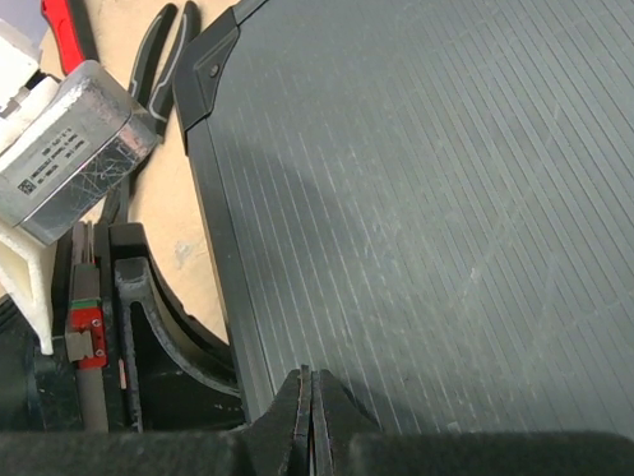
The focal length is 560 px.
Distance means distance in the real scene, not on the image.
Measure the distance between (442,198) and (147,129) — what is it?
0.080 meters

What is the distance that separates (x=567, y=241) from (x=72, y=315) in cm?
13.0

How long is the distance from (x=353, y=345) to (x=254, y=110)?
0.090m

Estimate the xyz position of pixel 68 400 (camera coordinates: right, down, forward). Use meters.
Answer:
(-0.072, 0.047, 0.161)

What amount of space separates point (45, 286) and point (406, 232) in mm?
100

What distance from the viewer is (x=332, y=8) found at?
0.180m

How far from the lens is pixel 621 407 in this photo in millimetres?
107

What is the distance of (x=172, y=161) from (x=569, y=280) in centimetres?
31.2

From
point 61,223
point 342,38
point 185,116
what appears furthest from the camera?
point 185,116

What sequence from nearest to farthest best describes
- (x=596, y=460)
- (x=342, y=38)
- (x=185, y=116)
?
(x=596, y=460), (x=342, y=38), (x=185, y=116)

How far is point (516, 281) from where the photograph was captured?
12.6 cm

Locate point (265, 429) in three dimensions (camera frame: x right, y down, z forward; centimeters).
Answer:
(-0.8, 3.2, 9.2)

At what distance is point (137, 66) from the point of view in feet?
1.357

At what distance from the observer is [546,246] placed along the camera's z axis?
12.3cm

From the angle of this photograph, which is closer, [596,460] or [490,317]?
[596,460]

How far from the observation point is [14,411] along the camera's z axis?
169 millimetres

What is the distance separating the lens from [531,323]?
0.122 m

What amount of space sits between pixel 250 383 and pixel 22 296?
0.069 meters

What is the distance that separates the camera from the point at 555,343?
0.386 ft

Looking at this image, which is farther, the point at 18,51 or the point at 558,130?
the point at 18,51

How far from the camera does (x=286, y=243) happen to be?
6.69 inches

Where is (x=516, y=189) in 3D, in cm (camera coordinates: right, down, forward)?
(4.7, -1.1, 13.0)

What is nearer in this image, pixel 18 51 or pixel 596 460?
pixel 596 460
